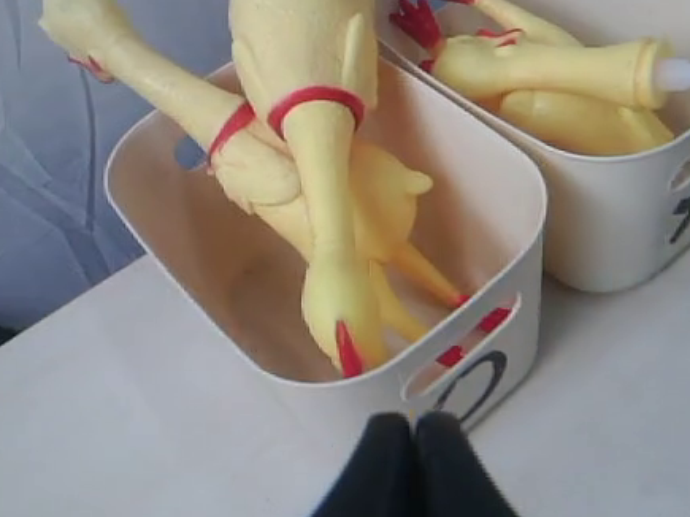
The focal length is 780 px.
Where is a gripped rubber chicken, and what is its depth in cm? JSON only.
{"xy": [555, 88], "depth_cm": 47.5}
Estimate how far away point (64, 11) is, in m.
0.468
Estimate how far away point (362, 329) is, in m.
0.362
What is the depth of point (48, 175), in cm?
68.7
